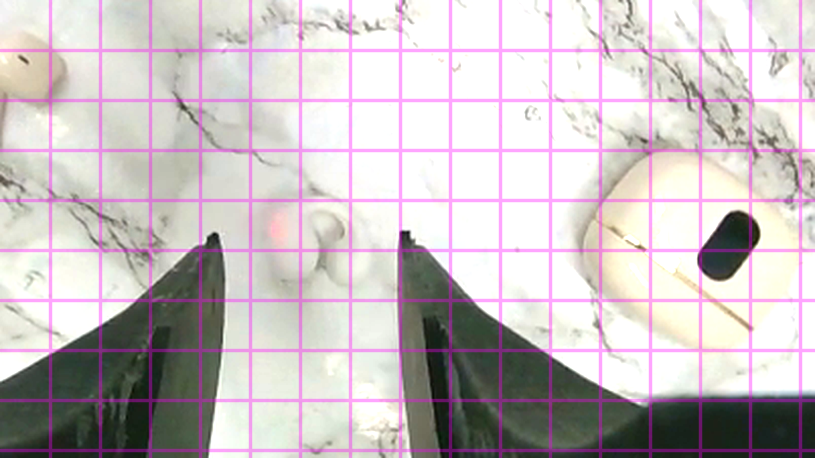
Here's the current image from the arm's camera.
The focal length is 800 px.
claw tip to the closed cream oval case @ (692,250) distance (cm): 11
